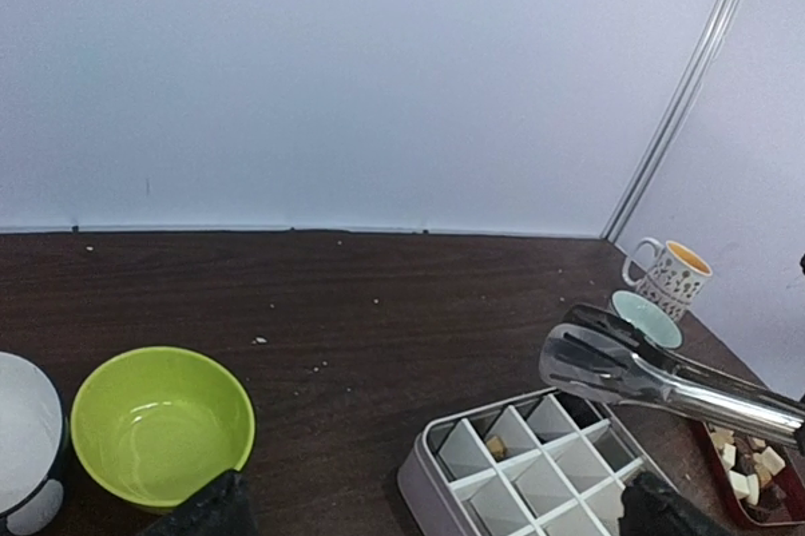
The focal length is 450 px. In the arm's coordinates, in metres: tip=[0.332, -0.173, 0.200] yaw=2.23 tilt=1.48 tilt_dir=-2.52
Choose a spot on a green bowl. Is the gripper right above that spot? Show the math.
Green bowl: pixel (162, 416)
Spot straight below the gripper: below the picture
Offset right in the picture ≈ -0.139 m
Offset up in the picture ≈ 0.116 m
Picture right, in the arm's axes = (cos(yaw), sin(yaw)) = (cos(2.23), sin(2.23)) = (-0.612, 0.790)
Picture up, in the arm's axes = (-sin(yaw), cos(yaw)) = (-0.790, -0.612)
Move = offset right · picture right + offset up · picture up = -0.139 · (-0.612, 0.790) + 0.116 · (-0.790, -0.612) = (-0.007, -0.181) m
Target = tip + move = (0.332, -0.173) + (-0.007, -0.181) = (0.325, -0.354) m
Distance to move = √((-0.007)² + (-0.181)²) = 0.181 m
Lined up (within 0.02 m)? 0.181 ≥ 0.02, so no
